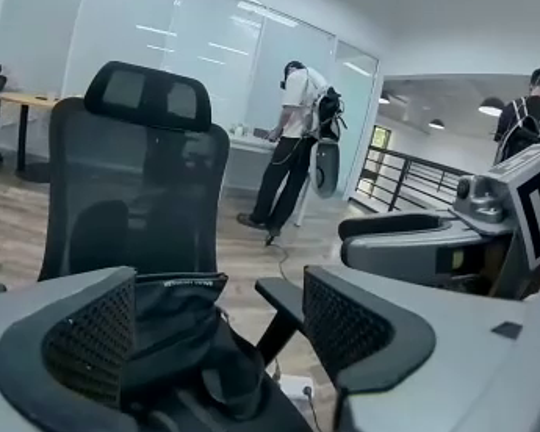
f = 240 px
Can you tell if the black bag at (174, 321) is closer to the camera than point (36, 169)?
Yes
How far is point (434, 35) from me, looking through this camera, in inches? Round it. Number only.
97
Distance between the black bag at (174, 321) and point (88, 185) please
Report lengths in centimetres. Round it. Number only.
38
